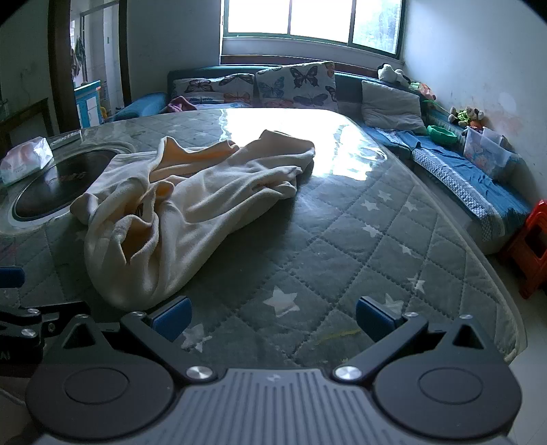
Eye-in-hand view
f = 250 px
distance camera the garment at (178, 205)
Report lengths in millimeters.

212 mm.

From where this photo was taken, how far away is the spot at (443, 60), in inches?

63.9 in.

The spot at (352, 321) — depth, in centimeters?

18.1 cm.

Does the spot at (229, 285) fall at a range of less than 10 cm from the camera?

No.

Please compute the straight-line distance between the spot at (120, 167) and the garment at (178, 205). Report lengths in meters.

0.218 m.

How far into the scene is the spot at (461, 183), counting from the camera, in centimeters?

114.9 cm.

